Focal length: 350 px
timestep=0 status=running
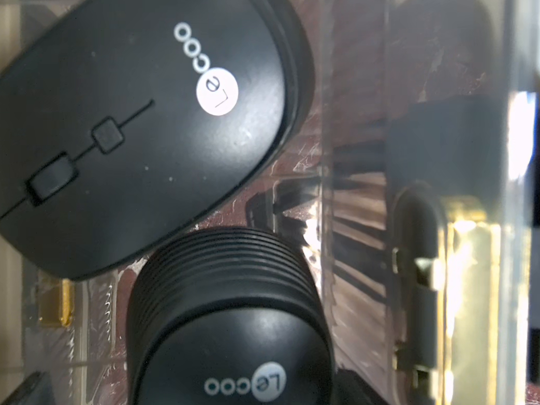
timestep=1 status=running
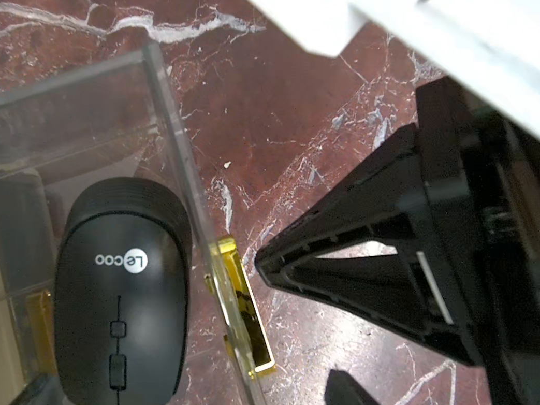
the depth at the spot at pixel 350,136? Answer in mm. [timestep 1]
274 millimeters
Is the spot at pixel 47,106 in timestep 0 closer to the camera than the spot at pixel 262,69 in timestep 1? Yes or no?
Yes
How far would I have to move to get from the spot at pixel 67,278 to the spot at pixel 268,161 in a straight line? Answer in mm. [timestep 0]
60 millimeters
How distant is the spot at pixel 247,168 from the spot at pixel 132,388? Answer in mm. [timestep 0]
58 millimeters
